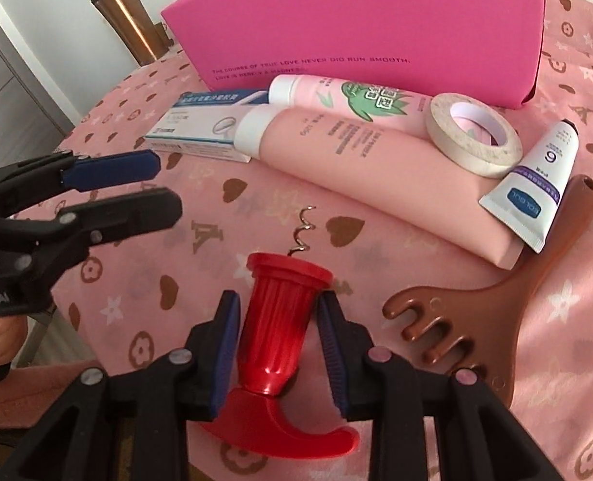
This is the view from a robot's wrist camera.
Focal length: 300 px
Q: By how much does the camera's distance to pixel [323, 135] exceed its distance to pixel [143, 207]?
A) 2.0 cm
B) 3.7 cm
C) 1.1 cm
A: B
Q: By how much does the camera's distance to pixel [219, 260] exceed its distance to pixel [515, 292]?
A) 6.3 cm
B) 13.6 cm
C) 29.5 cm
D) 64.1 cm
A: A
Q: By how much does the camera's distance to pixel [168, 143] exceed its distance to pixel [431, 98]?
A) 11.9 cm
B) 6.3 cm
C) 3.3 cm
A: B
Q: So how far away from us is the red corkscrew at [278, 322] in this picture?
A) 6.6 cm
B) 10.5 cm
C) 16.8 cm
A: B
Q: So is pixel [514, 200] further from the camera than 7 cm, would you say?
A) Yes
B) No
A: A
Q: How far is it from pixel [431, 98] over to pixel [219, 260]?
A) 3.8 cm
B) 16.0 cm
C) 33.0 cm
D) 7.8 cm
A: B
Q: what's the real distance the red corkscrew at [278, 322] to pixel [514, 200]
A) 11.5 cm
B) 7.9 cm
A: A
